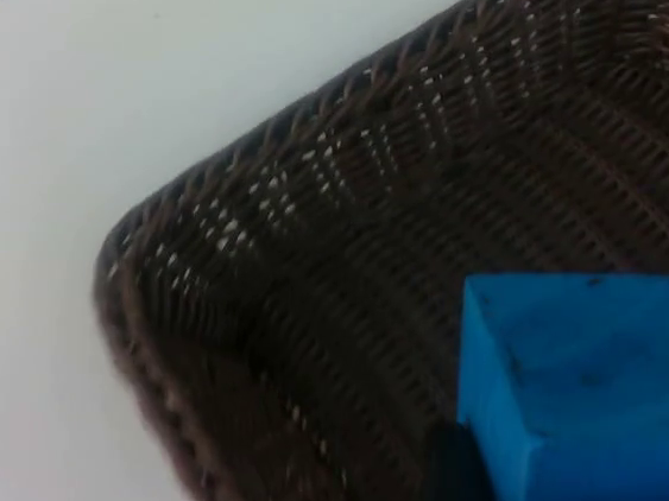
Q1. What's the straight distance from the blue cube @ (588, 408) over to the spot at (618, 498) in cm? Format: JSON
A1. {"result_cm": 1.0}

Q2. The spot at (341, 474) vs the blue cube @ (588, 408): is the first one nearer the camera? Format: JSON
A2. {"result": false}

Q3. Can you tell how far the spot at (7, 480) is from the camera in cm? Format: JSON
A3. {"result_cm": 29.2}

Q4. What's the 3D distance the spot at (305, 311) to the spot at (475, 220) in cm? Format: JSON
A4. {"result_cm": 7.9}

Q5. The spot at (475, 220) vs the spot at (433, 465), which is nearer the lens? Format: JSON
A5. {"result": "spot at (433, 465)"}

